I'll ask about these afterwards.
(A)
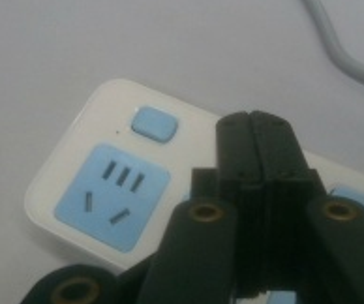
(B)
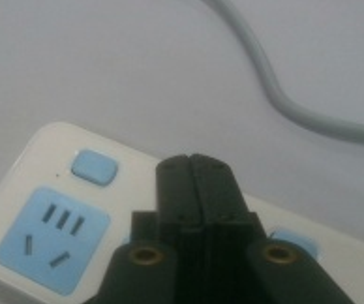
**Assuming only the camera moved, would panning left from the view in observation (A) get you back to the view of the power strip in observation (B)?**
no

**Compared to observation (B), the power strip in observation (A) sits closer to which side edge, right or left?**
right

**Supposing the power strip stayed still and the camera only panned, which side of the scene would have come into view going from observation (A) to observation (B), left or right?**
right

